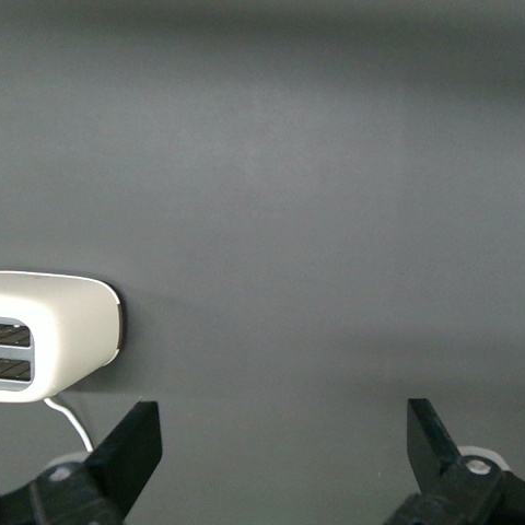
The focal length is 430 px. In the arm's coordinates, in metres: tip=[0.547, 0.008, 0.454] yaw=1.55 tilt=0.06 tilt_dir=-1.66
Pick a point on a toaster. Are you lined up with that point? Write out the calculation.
Toaster: pixel (35, 334)
Going straight down, the gripper lands at: (325, 283)
Gap right in the image ≈ -0.324 m
Gap up in the image ≈ -0.034 m
Image right, in the arm's axes = (cos(yaw), sin(yaw)) = (cos(1.55), sin(1.55)) = (0.021, 1.000)
Image up, in the arm's axes = (-sin(yaw), cos(yaw)) = (-1.000, 0.021)
Move = gap right × image right + gap up × image up = -0.324 × (0.021, 1.000) + (-0.034) × (-1.000, 0.021) = (0.027, -0.325) m
Target = tip + move = (0.547, 0.008) + (0.027, -0.325) = (0.574, -0.317) m
Distance to move = √(0.027² + (-0.325)²) = 0.326 m
Lined up (within 0.02 m)? 0.326 ≥ 0.02, so no
